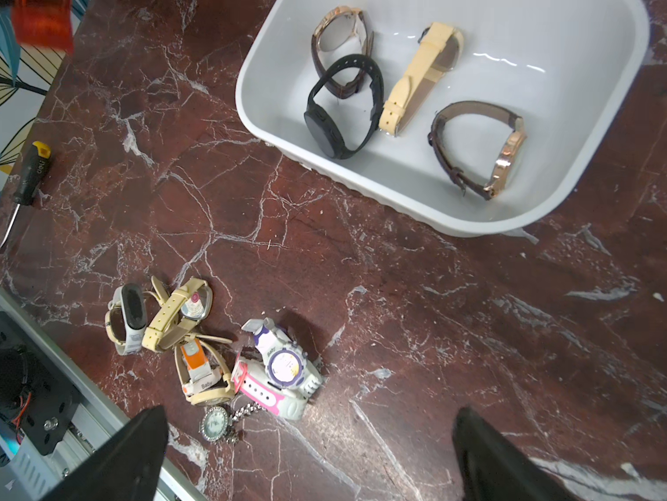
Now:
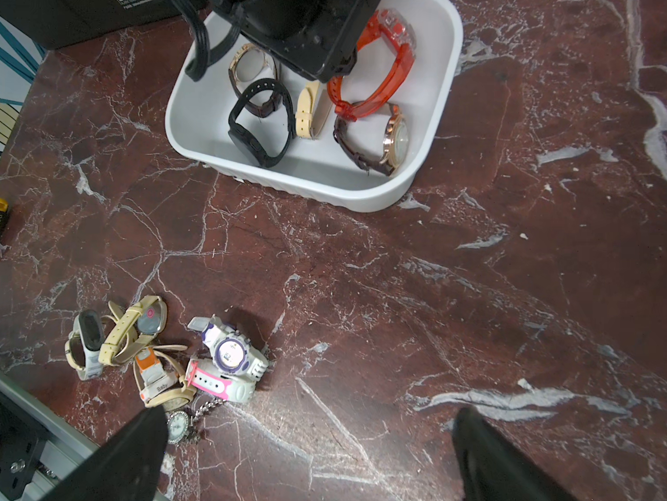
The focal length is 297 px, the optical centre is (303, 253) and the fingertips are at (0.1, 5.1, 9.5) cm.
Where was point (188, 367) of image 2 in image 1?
[236, 369]
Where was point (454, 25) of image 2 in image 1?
[637, 29]
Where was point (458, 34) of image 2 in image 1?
[642, 40]
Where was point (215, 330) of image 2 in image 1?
[270, 337]
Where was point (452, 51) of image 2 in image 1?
[627, 63]
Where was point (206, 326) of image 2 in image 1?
[260, 330]
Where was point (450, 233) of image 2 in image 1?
[560, 275]
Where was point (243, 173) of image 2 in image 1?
[313, 164]
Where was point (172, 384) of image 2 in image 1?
[216, 382]
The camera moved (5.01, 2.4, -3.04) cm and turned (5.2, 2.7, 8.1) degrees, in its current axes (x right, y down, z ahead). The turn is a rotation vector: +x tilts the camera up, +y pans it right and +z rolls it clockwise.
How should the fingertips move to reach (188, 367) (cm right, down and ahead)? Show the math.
Match in image 1: (236, 369)
Lens distortion: small
With the camera's turn undone = (236, 369) rotated by (-5.2, -2.7, -8.1) degrees = (238, 413)
Parallax in x = 238 − 188 = 50 px
Pixels from centre = 238 − 303 = -65 px
Depth = (focal length × move right − pixels from centre × move ahead) ÷ parallax = (297 × 5.01 − (-65) × (-3.04)) ÷ 50 = (1487.97 − 197.6) ÷ 50 = 1290.37 ÷ 50 = 25.8 cm
Right of the camera ≈ -9.9 cm
Down from the camera ≈ 9.2 cm
Offset = (right, down, depth) − fingertips = (-9.9, 9.2, 25.8) − (0.1, 5.1, 9.5) = (-10.0, 4.1, 16.3) cm
Between the fingers? no
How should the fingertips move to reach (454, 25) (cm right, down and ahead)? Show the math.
Match in image 1: (637, 29)
Lens distortion: small
With the camera's turn undone = (637, 29) rotated by (-5.2, -2.7, -8.1) degrees = (559, 39)
Parallax in x = 559 − 454 = 105 px
Pixels from centre = 559 − 303 = 256 px
Depth = (focal length × move right − pixels from centre × move ahead) ÷ parallax = (297 × 5.01 − 256 × (-3.04)) ÷ 105 = (1487.97 − (-778.24)) ÷ 105 = 2266.21 ÷ 105 = 21.6 cm
Right of the camera ≈ 11.0 cm
Down from the camera ≈ -15.4 cm
Offset = (right, down, depth) − fingertips = (11.0, -15.4, 21.6) − (0.1, 5.1, 9.5) = (10.9, -20.5, 12.1) cm
Between the fingers? no
